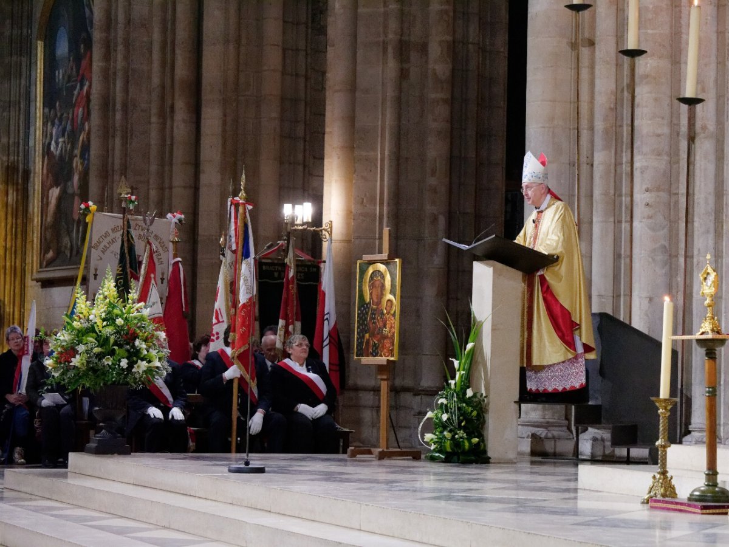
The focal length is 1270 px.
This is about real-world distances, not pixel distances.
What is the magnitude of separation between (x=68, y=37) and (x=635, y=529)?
2069 centimetres

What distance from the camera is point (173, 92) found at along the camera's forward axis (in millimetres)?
19750

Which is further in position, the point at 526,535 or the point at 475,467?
the point at 475,467

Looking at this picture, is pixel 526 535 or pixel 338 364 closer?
pixel 526 535

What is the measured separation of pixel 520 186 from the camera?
19.5 meters

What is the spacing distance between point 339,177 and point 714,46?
271 inches

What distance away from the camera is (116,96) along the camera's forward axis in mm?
20672

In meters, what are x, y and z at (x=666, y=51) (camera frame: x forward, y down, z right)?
(10.65, -1.87, 2.54)

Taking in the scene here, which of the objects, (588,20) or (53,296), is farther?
(53,296)

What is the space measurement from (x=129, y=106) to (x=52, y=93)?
5.35m

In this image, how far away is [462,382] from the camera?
372 inches

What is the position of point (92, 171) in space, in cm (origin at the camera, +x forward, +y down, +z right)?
(2122, -170, -455)

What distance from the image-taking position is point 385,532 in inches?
252

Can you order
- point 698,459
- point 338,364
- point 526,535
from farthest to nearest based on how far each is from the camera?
point 338,364
point 698,459
point 526,535

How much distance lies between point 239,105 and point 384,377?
398 inches

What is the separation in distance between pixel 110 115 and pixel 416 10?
6709mm

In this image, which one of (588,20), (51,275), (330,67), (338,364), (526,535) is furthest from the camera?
(51,275)

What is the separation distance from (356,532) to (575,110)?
5.97 meters

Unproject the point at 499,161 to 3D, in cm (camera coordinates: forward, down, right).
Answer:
(1748, -154, 187)

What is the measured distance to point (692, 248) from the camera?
1038cm

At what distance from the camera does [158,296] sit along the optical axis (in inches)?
515

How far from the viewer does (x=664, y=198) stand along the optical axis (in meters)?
10.5

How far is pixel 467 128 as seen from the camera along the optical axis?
17.0 metres
